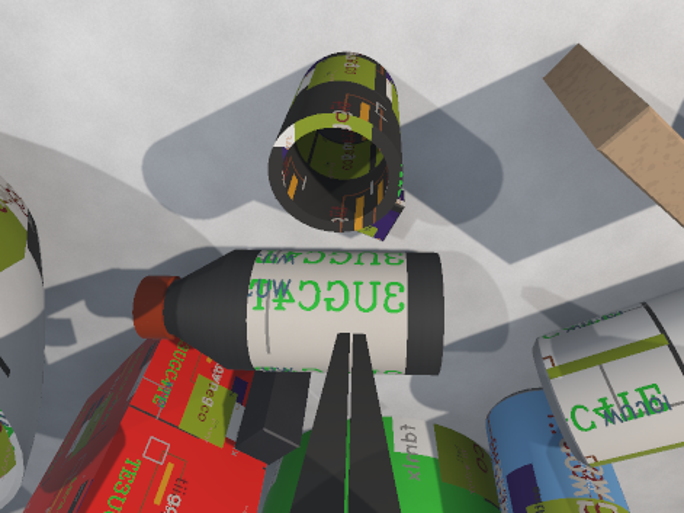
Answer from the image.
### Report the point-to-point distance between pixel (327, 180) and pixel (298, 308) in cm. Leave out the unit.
5.7

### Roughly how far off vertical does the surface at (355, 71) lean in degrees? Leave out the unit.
1

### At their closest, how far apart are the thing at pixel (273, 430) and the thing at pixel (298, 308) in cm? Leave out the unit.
1.3

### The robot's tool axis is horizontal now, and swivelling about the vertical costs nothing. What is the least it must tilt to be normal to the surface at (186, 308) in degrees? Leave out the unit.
39

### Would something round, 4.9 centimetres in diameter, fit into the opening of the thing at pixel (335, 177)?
No

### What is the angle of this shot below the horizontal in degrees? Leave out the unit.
51

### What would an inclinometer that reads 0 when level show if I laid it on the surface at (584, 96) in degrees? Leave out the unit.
90

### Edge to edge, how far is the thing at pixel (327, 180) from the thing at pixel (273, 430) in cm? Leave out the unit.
11.6

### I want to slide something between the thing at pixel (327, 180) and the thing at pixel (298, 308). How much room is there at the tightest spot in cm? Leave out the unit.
4.1

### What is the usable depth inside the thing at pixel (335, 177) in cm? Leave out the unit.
5.7

